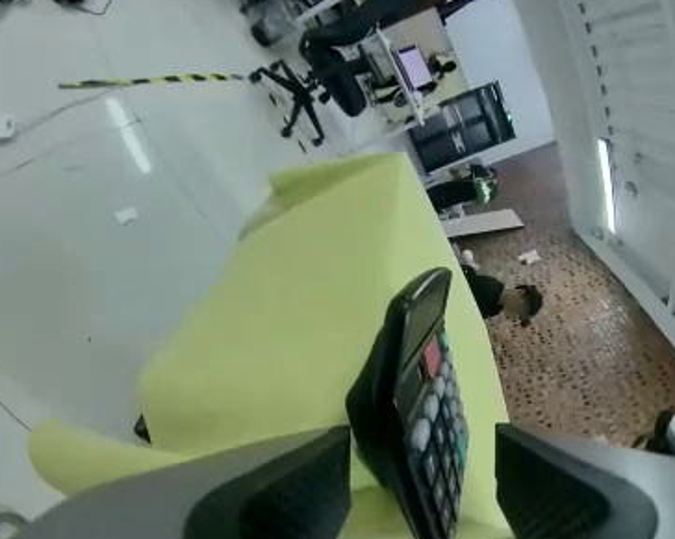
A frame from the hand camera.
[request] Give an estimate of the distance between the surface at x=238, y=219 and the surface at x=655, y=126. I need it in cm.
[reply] 343.1 cm
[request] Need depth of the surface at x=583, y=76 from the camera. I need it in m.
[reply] 2.032 m
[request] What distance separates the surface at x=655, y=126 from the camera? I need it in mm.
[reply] 1381 mm
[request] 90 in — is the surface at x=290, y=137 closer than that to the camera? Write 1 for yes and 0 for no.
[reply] 1
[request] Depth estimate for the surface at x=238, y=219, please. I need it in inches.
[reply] 44.9 in
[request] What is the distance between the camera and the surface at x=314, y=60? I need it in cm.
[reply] 144.7 cm
